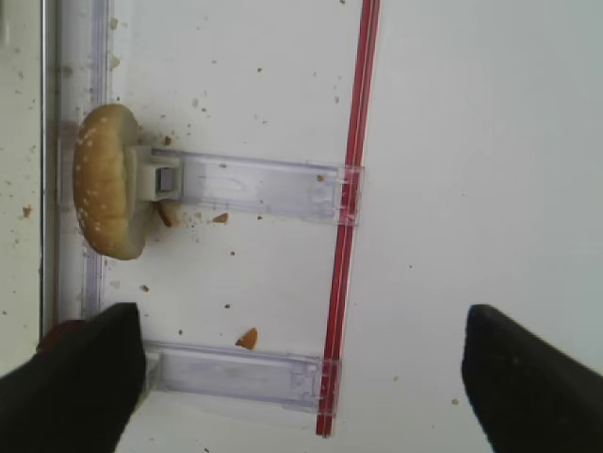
Measured from the camera, the farther of point [383, 136] and the plain sesame bun located at [106, 180] is point [383, 136].
Measured from the camera, the farther of point [497, 376] and point [436, 144] is point [436, 144].
The camera is separated from point [562, 291] by thirty centimetres.
Point [557, 321] is at a depth of thirty centimetres.
